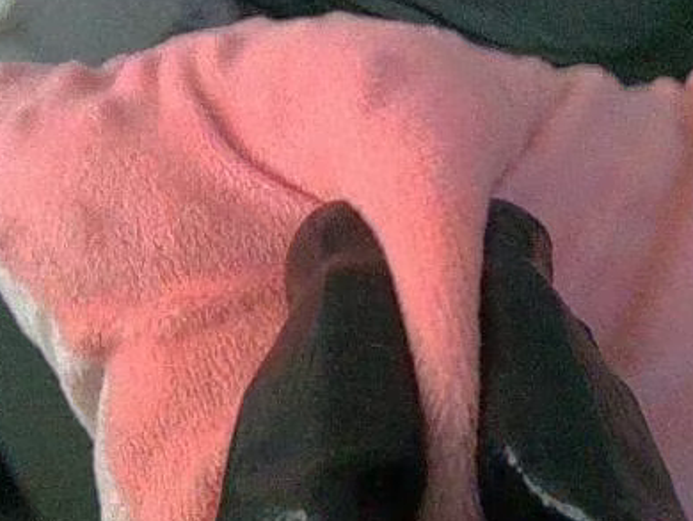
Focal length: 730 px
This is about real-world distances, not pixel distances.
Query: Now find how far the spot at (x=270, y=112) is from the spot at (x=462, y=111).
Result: roughly 37 mm
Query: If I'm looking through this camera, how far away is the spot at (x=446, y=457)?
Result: roughly 62 mm
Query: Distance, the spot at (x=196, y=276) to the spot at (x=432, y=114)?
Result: roughly 45 mm
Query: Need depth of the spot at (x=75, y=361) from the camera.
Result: roughly 118 mm
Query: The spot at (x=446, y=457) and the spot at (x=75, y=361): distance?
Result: roughly 76 mm
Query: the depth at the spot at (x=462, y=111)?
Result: roughly 98 mm
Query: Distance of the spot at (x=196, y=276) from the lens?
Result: roughly 113 mm
